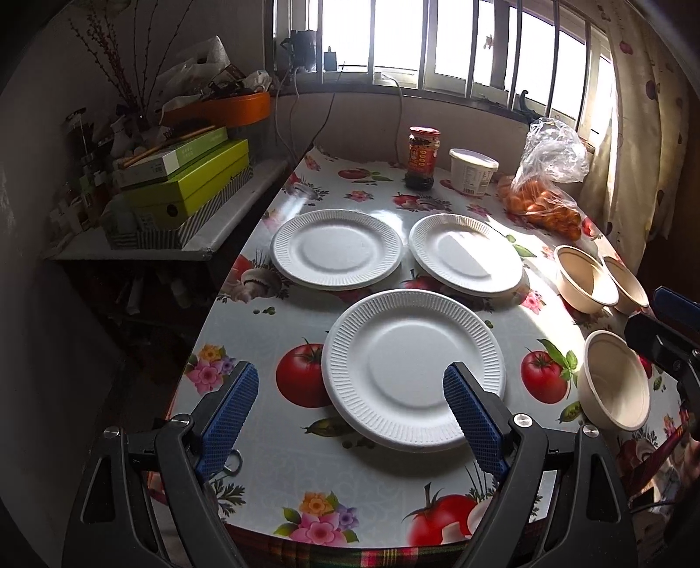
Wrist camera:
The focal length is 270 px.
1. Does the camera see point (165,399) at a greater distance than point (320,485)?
yes
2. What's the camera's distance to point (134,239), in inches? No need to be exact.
15 inches
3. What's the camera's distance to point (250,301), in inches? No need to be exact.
12 inches
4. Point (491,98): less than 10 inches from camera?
no
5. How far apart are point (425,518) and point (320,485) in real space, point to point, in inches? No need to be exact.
3 inches
